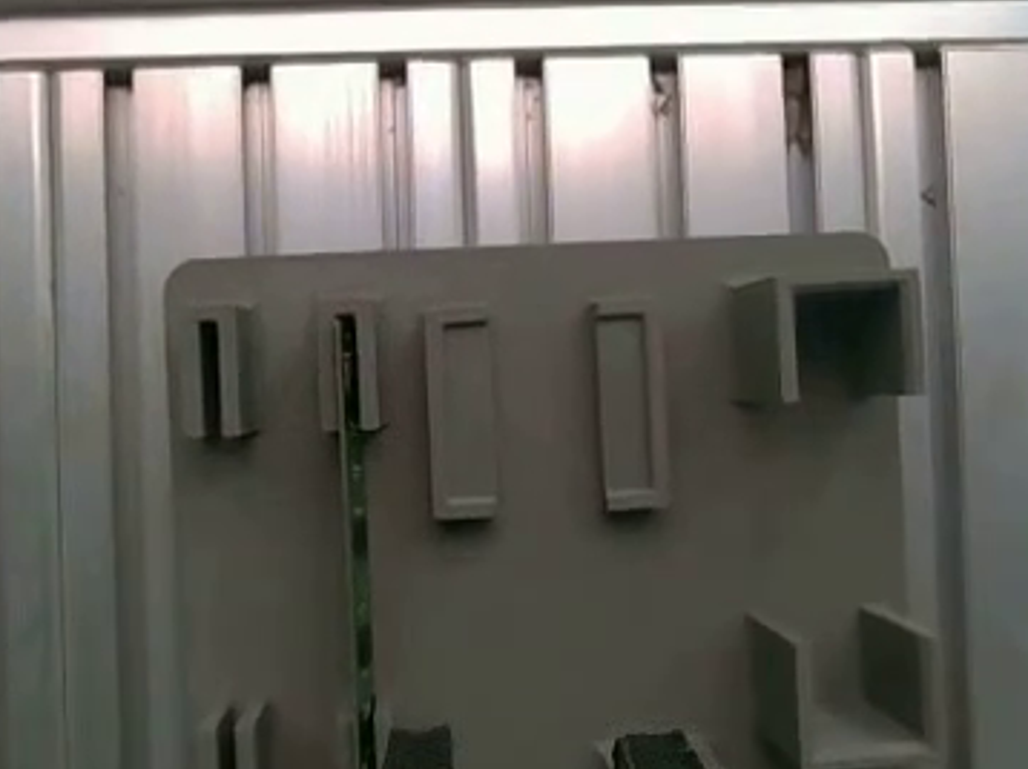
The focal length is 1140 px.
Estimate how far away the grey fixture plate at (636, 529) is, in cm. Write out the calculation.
Physical size ≈ 19.7 cm
Opposite edges: (189, 645), (894, 613)
Size in pixels = sqrt((894 - 189)^2 + (645 - 613)^2) = 706 px
Depth = focal length * physical size / size in pixels = 1140 * 19.7 / 706 = 31.8 cm
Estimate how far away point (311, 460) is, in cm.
32.0
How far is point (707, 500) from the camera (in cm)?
32.4
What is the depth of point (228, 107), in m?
0.331
